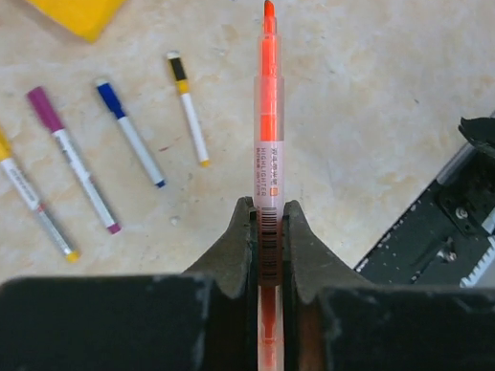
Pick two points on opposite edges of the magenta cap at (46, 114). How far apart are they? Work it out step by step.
Physical size: about 3.9 cm
Endpoints: (33, 89), (55, 130)
Size in pixels = sqrt((55 - 33)^2 + (130 - 89)^2) = 47 px
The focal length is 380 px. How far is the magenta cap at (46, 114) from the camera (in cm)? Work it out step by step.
Depth = focal length * physical size / size in pixels = 380 * 3.9 / 47 = 31.5 cm
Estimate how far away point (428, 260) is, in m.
0.431
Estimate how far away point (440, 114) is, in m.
0.467
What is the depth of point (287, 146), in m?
0.393
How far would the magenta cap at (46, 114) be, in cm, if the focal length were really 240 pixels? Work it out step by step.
Depth = focal length * physical size / size in pixels = 240 * 3.9 / 47 = 19.9 cm
